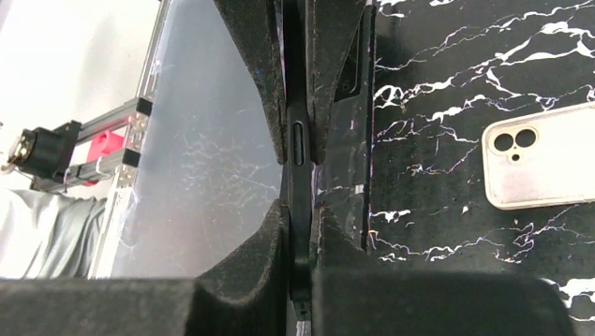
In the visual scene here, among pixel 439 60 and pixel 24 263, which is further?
pixel 24 263

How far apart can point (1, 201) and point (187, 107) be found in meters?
0.568

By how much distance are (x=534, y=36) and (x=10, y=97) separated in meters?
2.416

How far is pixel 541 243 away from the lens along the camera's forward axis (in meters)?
0.296

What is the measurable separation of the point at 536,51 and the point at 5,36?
2432 millimetres

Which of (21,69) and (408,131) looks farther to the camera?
(21,69)

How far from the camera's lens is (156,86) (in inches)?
33.04

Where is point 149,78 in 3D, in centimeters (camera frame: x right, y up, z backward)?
(-31.3, 19.2, -88.2)

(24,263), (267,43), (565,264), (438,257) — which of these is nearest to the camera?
(267,43)

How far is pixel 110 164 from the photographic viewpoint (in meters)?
0.822

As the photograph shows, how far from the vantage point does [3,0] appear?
2.033 m

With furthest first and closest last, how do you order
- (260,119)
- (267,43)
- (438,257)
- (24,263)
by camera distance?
(24,263), (260,119), (438,257), (267,43)

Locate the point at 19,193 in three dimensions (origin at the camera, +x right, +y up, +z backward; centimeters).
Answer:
(-65.8, -5.9, -100.6)

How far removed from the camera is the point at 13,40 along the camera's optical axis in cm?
208.1

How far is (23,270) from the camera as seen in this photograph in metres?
0.975

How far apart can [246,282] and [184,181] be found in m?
0.607

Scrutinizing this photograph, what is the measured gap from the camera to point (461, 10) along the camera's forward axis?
1.335 ft

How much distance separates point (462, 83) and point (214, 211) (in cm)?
36.8

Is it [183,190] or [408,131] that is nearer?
[408,131]

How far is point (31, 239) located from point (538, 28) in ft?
3.568

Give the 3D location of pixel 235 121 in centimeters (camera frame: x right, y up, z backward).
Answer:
(-9.1, 7.0, -61.5)

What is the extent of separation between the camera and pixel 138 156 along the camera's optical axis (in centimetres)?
79.6

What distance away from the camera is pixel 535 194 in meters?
0.307
